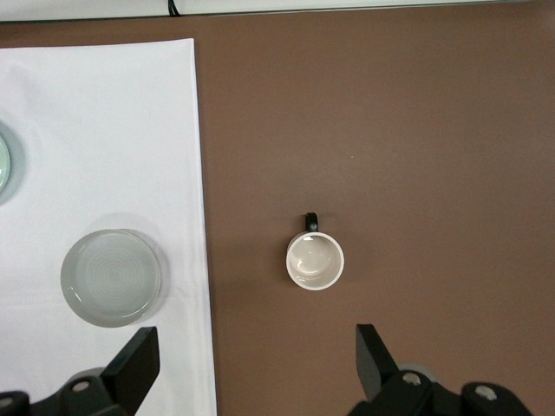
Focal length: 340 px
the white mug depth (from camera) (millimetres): 628
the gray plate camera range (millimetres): 626
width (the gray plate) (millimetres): 184
